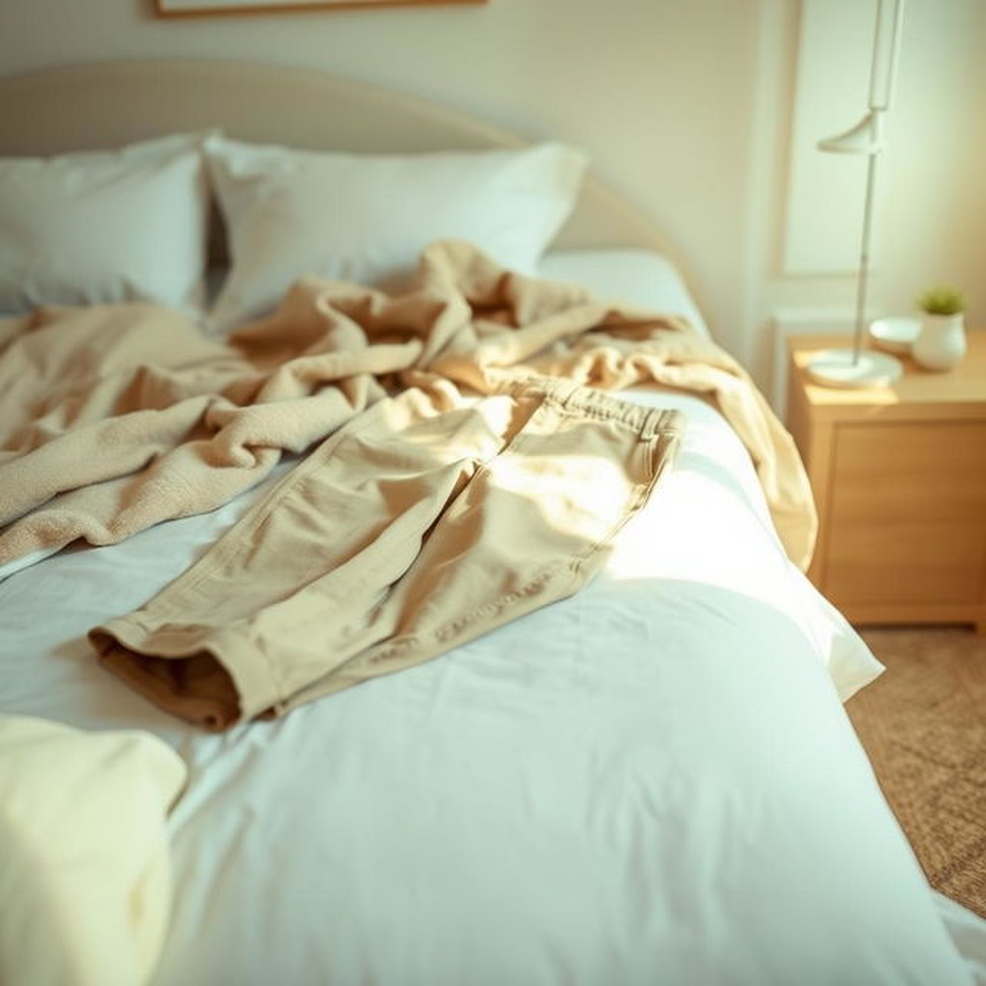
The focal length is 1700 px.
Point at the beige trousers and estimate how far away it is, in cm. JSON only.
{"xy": [395, 549], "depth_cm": 210.8}
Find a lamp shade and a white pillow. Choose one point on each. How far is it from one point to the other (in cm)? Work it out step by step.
Lamp shade: at (857, 137), depth ≈ 271.4 cm
White pillow: at (378, 213), depth ≈ 287.9 cm
Gap across the image ≈ 78.2 cm
Depth gap = 287.9 - 271.4 = 16.5 cm
Distance = sqrt(gap across the image^2 + depth gap^2) = sqrt(78.2^2 + 16.5^2) = 79.9 cm
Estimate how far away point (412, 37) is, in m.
3.09
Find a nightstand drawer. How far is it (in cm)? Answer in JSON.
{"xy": [906, 563], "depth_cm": 282.8}
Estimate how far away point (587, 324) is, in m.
2.64
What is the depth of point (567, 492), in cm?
222.8
